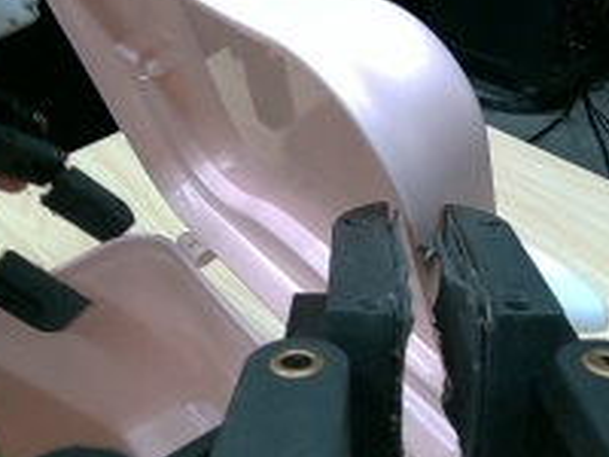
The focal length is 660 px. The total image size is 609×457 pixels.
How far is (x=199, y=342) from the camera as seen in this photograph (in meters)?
0.372

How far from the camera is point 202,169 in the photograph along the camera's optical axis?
0.321 m

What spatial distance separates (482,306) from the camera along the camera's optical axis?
0.078m

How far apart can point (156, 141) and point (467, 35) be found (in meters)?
1.520

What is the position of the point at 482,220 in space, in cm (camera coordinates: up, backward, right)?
(0.1, -10.0, 2.8)

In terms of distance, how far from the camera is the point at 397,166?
0.109 metres

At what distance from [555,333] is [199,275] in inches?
10.26

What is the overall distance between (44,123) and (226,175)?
9.1cm

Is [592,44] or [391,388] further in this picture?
[592,44]

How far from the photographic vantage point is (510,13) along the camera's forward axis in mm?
1577

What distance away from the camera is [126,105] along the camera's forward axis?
0.314 metres

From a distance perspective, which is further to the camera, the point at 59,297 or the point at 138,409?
the point at 138,409

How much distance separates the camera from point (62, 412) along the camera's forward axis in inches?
14.18

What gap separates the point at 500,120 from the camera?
1746 mm

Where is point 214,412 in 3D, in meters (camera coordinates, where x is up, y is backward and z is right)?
(-0.108, -0.395, -0.052)

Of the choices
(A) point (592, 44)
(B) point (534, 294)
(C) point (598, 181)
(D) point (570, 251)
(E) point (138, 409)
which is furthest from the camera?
(A) point (592, 44)

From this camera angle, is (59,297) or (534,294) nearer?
(534,294)

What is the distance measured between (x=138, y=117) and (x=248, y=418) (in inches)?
10.69

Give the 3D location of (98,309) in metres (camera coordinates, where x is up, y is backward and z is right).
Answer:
(-0.041, -0.345, -0.103)

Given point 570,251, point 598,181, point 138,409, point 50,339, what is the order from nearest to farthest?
point 50,339 < point 138,409 < point 570,251 < point 598,181

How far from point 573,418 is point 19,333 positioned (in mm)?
312

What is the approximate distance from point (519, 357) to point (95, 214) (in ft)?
0.928

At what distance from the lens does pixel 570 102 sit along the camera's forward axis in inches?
68.69
